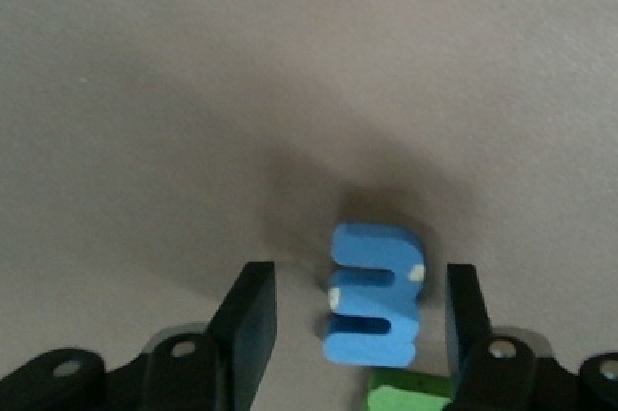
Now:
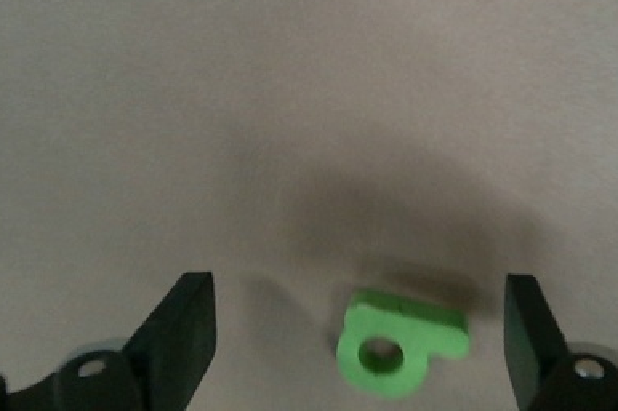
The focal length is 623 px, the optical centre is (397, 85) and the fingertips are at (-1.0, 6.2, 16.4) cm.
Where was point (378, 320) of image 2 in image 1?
[401, 400]
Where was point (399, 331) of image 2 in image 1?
[421, 409]
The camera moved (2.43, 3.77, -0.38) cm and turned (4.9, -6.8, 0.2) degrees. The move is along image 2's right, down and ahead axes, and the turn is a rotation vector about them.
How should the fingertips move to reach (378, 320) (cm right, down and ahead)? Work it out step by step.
Same point in image 1: (401, 400)
Lens distortion: small
Without the rotation = (401, 400) rotated by (-4.9, 6.8, -0.2) degrees = (479, 473)
Shift in y = 473 - 320 = 153 px
Pixels from centre = 473 - 85 = 388 px
Depth = (focal length · move down - pixels from centre · move ahead) / shift = (623 · 3.77 - 388 · (-0.38)) / 153 = (2348.71 - (-147.44)) / 153 = 2496.15 / 153 = 16.3 cm
Right of the camera = (x - centre x) · depth / focal length = (378 - 397) · 16.3 / 623 = -0.5 cm
Down from the camera = (y - centre y) · depth / focal length = (320 - 85) · 16.3 / 623 = 6.1 cm
Offset = (right, down, depth) - fingertips = (-0.5, 6.1, 16.3) - (-1.0, 6.2, 16.4) = (0.5, -0.1, -0.1) cm
If I closed now, would that point be between the fingertips? yes
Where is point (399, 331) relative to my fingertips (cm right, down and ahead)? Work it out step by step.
Same point in image 1: (421, 409)
Lens distortion: small
Without the rotation = (421, 409) rotated by (-4.9, 6.8, -0.2) degrees = (500, 484)
Shift in y = 484 - 331 = 153 px
Pixels from centre = 484 - 85 = 399 px
Depth = (focal length · move down - pixels from centre · move ahead) / shift = (623 · 3.77 - 399 · (-0.38)) / 153 = (2348.71 - (-151.62)) / 153 = 2500.33 / 153 = 16.3 cm
Right of the camera = (x - centre x) · depth / focal length = (399 - 397) · 16.3 / 623 = 0.1 cm
Down from the camera = (y - centre y) · depth / focal length = (331 - 85) · 16.3 / 623 = 6.4 cm
Offset = (right, down, depth) - fingertips = (0.1, 6.4, 16.3) - (-1.0, 6.2, 16.4) = (1.1, 0.2, -0.1) cm
If I closed now, would that point be between the fingertips? yes
